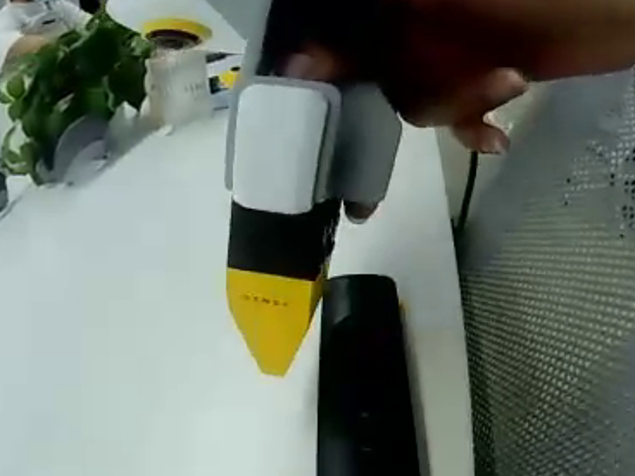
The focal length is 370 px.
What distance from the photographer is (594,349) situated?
0.098 m

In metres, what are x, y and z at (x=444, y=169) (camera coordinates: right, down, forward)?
(0.107, -0.064, 0.304)

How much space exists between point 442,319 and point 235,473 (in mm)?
120

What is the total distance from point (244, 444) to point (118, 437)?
0.228 ft

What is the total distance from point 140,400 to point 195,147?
33.9cm

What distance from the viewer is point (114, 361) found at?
0.177 m

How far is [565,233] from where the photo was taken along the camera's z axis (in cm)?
13.2

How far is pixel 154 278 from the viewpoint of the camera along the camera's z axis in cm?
23.0

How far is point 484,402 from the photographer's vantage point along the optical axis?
145 millimetres

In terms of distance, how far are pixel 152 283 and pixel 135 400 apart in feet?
0.290

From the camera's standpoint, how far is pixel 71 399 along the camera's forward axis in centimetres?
16.0

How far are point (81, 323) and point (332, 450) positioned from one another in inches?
7.67

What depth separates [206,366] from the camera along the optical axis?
165 mm

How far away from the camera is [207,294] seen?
8.17 inches

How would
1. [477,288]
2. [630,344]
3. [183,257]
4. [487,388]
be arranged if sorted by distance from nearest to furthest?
[630,344] < [487,388] < [477,288] < [183,257]

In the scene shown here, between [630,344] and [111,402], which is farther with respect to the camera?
[111,402]

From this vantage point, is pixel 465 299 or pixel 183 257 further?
pixel 183 257

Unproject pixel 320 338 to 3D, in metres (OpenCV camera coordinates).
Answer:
(0.001, 0.046, 0.163)

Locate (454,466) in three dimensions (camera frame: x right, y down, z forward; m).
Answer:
(0.050, 0.084, 0.109)

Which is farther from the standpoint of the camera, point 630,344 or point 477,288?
point 477,288

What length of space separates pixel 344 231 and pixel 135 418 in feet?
0.541

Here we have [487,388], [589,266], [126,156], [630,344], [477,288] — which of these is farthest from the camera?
[126,156]

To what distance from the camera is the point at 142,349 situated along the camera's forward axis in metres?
0.181
